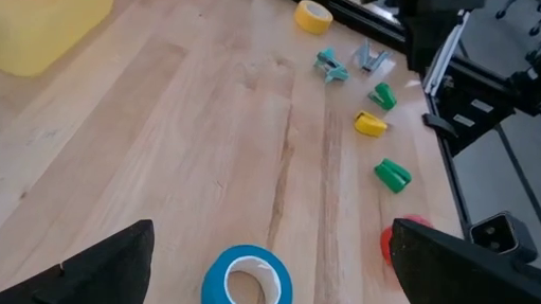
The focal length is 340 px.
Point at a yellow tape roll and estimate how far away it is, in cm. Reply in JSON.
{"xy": [312, 14], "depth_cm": 55.1}
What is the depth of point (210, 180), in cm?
31.0
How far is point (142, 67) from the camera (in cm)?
37.1
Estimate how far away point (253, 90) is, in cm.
41.4
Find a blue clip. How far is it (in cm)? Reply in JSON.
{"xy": [326, 61], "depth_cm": 49.2}
